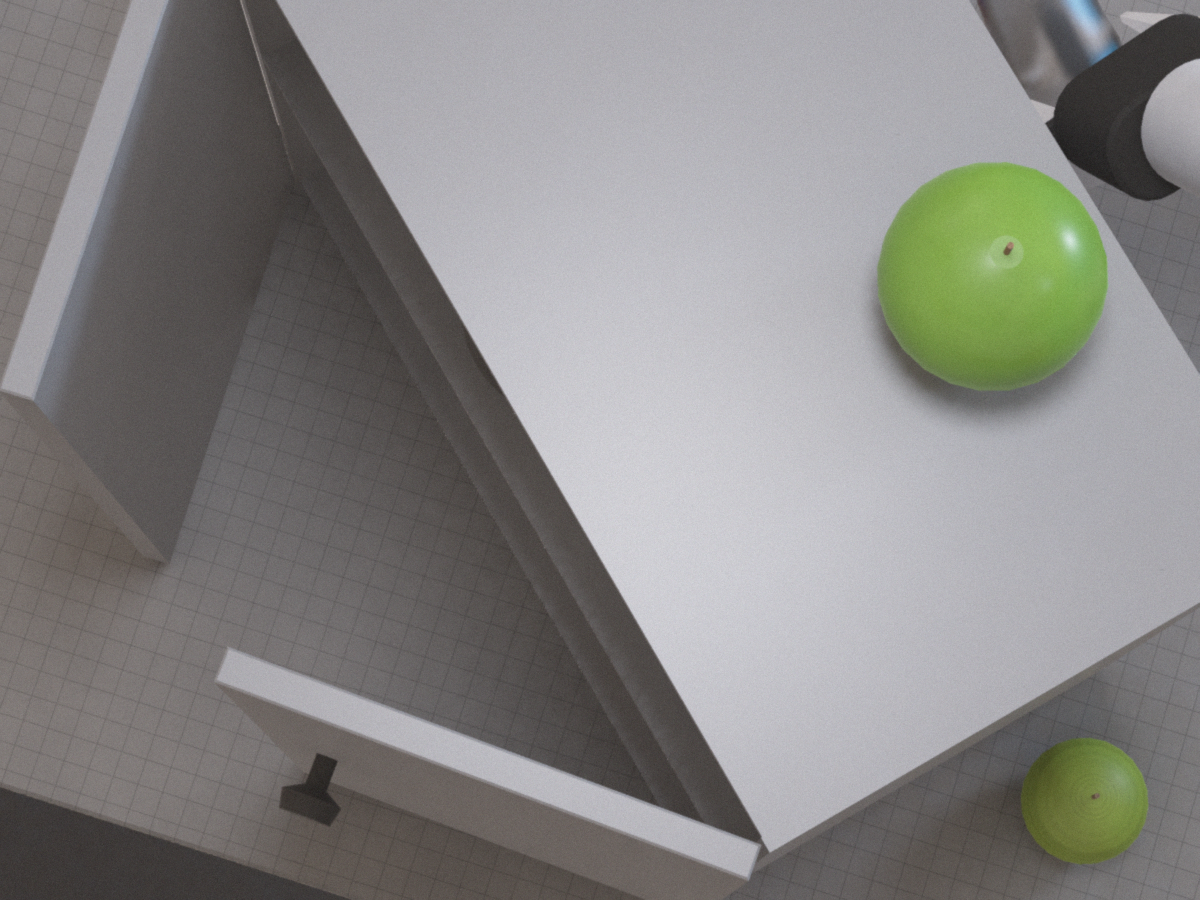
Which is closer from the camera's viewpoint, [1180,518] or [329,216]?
[1180,518]

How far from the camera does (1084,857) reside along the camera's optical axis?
161.5cm

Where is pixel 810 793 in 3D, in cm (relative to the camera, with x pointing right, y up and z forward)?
(7.8, -12.7, 120.9)

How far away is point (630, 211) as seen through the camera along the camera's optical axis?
1.246 metres

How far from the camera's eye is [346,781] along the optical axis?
62.45 inches

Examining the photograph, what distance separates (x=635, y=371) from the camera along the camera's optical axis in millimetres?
1235

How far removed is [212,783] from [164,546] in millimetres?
123

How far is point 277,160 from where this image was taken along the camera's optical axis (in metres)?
1.632

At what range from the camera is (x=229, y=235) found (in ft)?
5.106

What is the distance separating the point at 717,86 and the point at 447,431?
463mm

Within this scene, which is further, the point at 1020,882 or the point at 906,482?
the point at 1020,882

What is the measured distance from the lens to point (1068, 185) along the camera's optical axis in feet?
4.101

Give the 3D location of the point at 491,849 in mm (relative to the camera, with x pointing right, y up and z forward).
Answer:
(-55, -201, 1652)

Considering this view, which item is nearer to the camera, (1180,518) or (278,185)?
(1180,518)

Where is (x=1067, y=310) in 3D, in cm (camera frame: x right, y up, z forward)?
(16.7, 5.0, 117.2)

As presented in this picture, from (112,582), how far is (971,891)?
0.463 m

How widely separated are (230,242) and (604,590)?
0.269m

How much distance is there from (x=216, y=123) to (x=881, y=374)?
1.175 ft

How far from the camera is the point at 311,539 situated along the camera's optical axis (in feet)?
5.504

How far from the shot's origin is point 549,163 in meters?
1.248

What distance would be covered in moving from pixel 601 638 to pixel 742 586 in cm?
22.8
